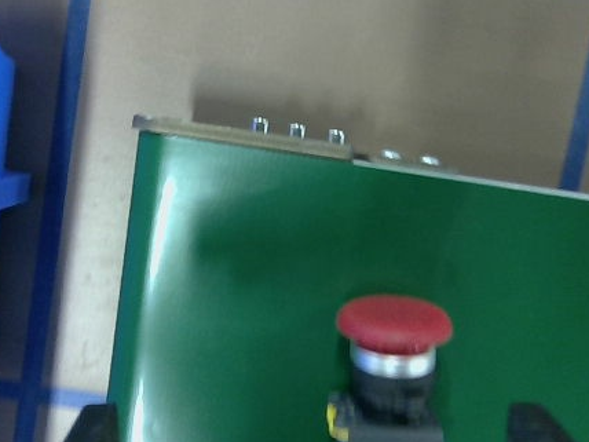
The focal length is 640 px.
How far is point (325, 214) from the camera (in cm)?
23.5
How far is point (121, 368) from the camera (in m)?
0.24
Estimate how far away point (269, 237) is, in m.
0.24
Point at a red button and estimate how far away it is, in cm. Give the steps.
Location: (386, 322)
Edges: (337, 324), (452, 324)
Span in the image = 452 - 337 = 115 px
Physical span ~ 4.2 cm
Depth = focal length * physical span / span in the image = 640 * 4.2 / 115 = 23.4 cm
